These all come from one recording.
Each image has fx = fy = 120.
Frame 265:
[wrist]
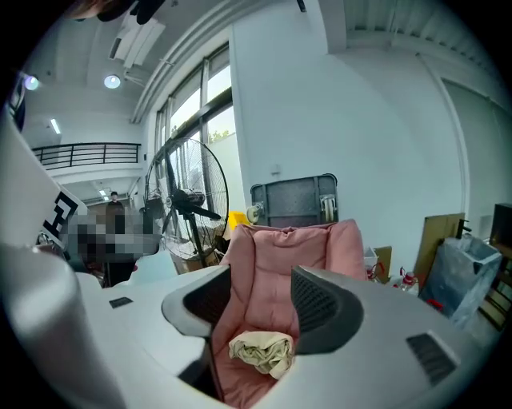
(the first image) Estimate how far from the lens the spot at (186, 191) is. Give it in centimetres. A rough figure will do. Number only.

72

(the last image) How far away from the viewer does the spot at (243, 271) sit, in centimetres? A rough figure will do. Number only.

57

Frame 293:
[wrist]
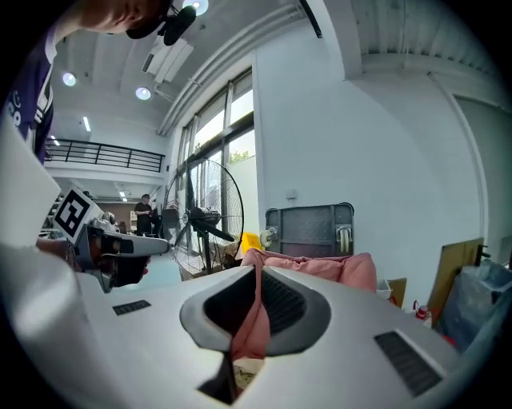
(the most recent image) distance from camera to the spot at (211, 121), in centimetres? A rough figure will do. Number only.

274

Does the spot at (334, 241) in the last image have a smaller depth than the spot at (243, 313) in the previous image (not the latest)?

no

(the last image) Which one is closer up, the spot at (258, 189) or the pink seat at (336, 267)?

pink seat at (336, 267)

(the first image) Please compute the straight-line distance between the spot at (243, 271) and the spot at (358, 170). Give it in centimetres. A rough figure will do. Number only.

109

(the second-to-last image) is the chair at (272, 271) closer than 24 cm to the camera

no

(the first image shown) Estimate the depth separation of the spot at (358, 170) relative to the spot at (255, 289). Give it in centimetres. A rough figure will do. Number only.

24

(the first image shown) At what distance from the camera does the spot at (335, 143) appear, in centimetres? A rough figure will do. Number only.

83

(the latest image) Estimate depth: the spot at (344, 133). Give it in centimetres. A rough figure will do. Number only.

84

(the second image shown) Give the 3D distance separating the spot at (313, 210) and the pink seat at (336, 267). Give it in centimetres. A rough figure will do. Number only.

47

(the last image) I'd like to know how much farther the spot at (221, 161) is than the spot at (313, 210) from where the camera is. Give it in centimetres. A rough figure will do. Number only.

144

